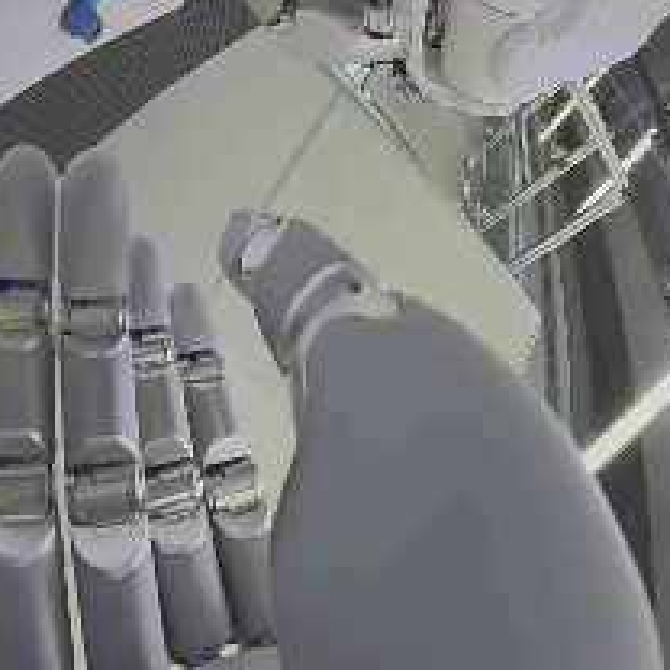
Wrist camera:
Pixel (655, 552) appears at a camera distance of 1.9 meters.
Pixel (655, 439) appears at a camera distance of 2.1 meters.
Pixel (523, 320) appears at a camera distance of 1.4 meters.
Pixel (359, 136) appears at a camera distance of 1.3 meters.
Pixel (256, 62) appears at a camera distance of 1.3 meters.
